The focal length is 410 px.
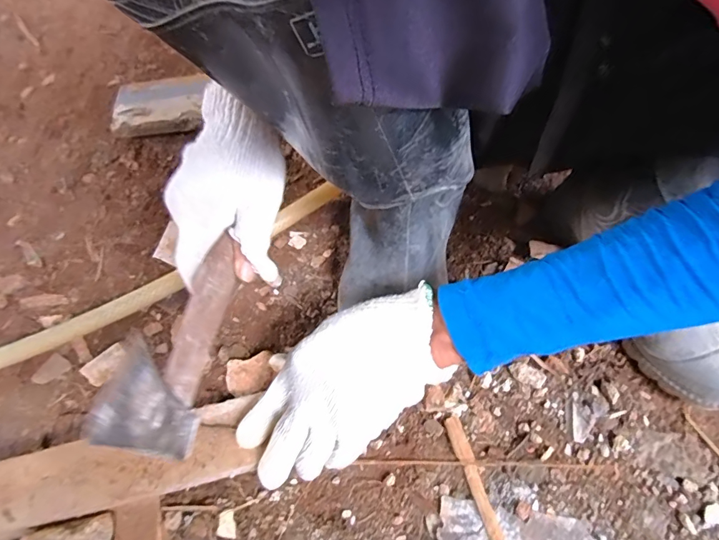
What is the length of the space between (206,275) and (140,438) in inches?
4.83

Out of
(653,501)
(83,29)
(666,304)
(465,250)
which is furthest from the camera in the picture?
(83,29)

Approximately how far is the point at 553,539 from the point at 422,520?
0.10 metres

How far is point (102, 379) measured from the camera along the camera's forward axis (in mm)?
370

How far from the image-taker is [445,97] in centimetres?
21.9

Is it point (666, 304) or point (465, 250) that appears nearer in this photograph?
point (666, 304)

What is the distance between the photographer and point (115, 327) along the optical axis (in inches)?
15.70

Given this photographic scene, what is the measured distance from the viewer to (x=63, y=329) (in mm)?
382

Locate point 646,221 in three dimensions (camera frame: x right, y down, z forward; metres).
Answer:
(0.168, -0.028, 0.257)

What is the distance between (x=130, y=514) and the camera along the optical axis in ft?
1.06

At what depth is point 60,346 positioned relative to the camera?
391mm

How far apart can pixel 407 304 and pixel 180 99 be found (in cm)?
41.7

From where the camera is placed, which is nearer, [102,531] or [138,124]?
[102,531]

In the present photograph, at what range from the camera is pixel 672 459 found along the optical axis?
1.224ft

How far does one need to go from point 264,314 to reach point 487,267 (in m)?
0.24

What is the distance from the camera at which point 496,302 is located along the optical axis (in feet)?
0.91

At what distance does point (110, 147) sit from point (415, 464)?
51.3cm

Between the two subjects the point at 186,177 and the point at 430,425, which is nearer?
the point at 186,177

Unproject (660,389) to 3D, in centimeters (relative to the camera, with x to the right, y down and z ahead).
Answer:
(28.4, 11.4, 40.8)

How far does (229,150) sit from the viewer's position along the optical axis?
0.31m

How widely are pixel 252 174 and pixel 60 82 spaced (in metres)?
0.47

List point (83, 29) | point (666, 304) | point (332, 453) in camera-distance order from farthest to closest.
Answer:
point (83, 29) → point (332, 453) → point (666, 304)

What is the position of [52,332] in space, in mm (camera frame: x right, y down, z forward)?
(-297, 60, 380)
